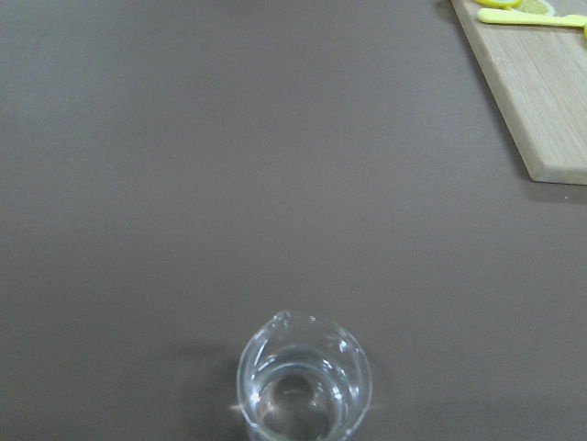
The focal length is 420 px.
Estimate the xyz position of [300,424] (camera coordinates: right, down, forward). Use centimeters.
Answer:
(0.3, 9.9, 20.4)

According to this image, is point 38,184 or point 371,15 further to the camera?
point 371,15

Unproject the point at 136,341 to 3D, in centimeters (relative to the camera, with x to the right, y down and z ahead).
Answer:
(-8.4, 6.5, 22.4)

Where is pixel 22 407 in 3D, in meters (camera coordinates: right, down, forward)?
(-0.129, 0.089, 0.200)

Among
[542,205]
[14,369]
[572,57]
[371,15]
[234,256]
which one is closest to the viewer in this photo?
[14,369]

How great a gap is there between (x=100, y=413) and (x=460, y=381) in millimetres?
181

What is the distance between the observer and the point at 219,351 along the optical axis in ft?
0.735

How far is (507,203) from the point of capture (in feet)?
1.004

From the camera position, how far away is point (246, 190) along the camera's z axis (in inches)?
11.66

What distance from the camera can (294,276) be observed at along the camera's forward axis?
0.841 feet

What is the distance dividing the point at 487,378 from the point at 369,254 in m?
0.094

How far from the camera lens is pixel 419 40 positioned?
444 mm

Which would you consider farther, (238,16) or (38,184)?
(238,16)

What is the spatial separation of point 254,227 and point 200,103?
13.7 cm

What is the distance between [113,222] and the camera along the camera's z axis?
0.271 metres

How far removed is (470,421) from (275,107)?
10.36 inches

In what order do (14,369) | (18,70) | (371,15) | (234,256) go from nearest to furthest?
(14,369), (234,256), (18,70), (371,15)

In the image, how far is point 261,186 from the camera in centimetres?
29.9

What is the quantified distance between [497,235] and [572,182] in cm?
8.9

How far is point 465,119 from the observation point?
0.365 metres

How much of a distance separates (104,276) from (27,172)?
10.8 centimetres

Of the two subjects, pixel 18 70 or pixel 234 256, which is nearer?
pixel 234 256

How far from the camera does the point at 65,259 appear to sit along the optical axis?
9.90 inches
